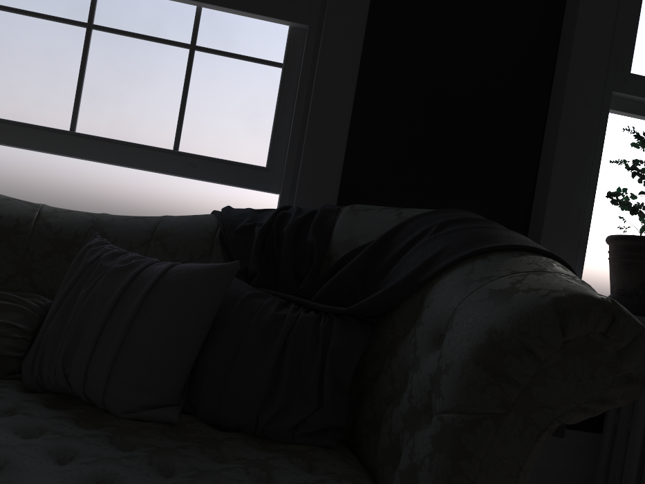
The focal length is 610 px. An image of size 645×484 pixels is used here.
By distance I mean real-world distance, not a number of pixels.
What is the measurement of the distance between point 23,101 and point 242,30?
965 mm

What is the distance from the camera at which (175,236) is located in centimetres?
202

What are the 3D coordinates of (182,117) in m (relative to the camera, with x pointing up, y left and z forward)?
(0.53, 0.59, 2.62)

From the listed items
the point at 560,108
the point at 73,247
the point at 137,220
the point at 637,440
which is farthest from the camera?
the point at 560,108

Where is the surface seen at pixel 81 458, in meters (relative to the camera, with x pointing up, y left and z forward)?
(-0.44, 0.49, 1.23)

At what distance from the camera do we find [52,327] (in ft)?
5.40

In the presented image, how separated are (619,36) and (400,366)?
7.08 feet

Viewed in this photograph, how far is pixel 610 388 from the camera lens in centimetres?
111

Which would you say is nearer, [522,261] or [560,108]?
[522,261]

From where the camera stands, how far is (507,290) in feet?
4.02

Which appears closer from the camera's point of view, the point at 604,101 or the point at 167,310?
the point at 167,310

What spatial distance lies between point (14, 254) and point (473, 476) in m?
1.53

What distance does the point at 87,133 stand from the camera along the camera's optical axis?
2.57 metres

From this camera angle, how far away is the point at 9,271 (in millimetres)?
1882

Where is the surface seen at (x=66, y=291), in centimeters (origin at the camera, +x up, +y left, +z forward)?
(-14, 72, 171)

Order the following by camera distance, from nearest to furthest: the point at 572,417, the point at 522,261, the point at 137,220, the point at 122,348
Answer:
1. the point at 572,417
2. the point at 522,261
3. the point at 122,348
4. the point at 137,220

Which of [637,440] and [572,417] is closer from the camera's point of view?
[572,417]

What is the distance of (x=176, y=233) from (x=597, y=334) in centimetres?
136

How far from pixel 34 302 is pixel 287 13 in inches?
61.8

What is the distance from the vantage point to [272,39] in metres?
2.69

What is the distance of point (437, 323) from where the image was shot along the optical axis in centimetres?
138

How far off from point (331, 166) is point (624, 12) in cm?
153

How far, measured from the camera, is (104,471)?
1.17 metres
